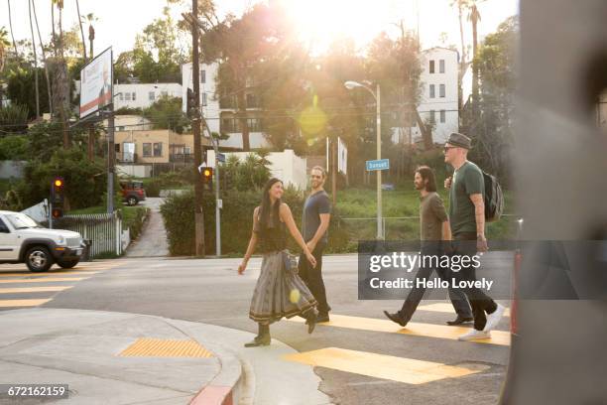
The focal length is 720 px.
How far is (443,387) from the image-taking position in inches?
217

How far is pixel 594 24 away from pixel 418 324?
685 cm

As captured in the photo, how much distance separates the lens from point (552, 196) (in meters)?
2.18

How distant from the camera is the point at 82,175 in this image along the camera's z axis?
4009cm

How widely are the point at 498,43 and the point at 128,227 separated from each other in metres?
32.4

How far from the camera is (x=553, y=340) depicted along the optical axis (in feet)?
7.93

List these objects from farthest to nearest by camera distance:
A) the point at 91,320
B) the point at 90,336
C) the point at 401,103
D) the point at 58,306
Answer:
the point at 401,103 → the point at 58,306 → the point at 91,320 → the point at 90,336

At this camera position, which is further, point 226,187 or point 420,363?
point 226,187

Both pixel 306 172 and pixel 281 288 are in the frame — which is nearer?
pixel 281 288

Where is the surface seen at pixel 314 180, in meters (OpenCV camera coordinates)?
(0.14, -0.27, 8.60)

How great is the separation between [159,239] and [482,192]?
2917 cm

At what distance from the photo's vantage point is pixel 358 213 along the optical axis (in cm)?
3578

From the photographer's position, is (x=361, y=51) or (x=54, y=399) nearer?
(x=54, y=399)

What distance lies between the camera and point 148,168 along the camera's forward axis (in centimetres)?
6194

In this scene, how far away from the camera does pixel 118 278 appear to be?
15219 mm

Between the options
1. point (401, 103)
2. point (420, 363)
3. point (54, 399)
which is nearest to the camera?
point (54, 399)

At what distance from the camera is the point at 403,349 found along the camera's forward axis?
7.07m

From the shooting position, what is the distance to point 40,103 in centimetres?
7612

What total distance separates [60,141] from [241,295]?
146 feet

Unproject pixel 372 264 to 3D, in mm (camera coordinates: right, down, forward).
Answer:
(1185, 1065, 12312)

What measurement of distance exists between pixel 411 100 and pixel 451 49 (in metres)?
12.4

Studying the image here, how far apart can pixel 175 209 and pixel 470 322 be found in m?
23.6

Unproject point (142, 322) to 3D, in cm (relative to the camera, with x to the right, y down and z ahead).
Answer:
(-203, 151, 902)
